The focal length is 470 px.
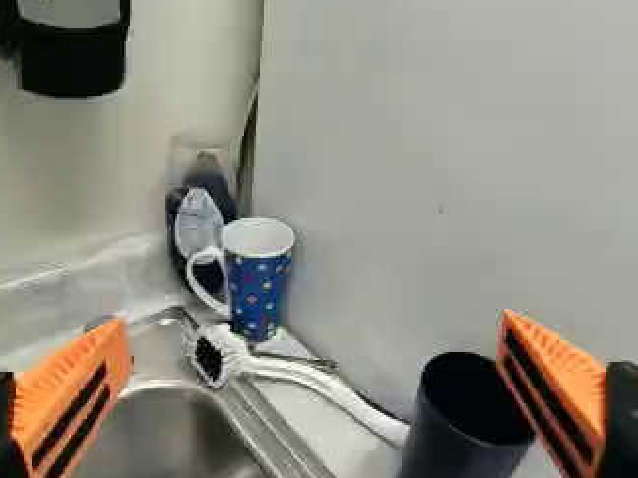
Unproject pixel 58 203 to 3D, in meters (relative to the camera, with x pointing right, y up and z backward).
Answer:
(-0.302, 0.042, -0.535)

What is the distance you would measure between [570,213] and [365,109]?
0.207m

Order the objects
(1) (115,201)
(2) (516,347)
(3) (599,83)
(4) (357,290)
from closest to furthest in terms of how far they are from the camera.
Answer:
(2) (516,347)
(3) (599,83)
(4) (357,290)
(1) (115,201)

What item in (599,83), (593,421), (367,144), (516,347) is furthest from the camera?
(367,144)

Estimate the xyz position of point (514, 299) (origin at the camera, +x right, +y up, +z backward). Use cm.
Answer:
(15.8, -4.9, -38.7)

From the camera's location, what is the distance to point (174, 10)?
514 millimetres

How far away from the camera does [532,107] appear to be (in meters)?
0.337

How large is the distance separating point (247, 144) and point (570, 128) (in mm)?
415

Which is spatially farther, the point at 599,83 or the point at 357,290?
the point at 357,290

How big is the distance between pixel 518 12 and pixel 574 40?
44mm

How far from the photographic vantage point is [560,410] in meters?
0.141

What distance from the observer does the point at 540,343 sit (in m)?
0.154

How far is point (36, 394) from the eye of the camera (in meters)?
0.131

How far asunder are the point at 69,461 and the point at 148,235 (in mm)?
513

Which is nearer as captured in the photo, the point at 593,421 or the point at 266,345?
the point at 593,421

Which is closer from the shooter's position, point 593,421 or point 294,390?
point 593,421

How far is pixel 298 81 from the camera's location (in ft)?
1.679

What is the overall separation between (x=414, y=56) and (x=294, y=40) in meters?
0.161

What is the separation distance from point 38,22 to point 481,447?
0.459 meters

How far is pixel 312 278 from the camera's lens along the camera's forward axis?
0.583m

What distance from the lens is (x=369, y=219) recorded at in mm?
485

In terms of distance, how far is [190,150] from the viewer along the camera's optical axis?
56.1 centimetres

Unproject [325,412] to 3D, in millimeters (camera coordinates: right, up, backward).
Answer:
(7, -194, -539)
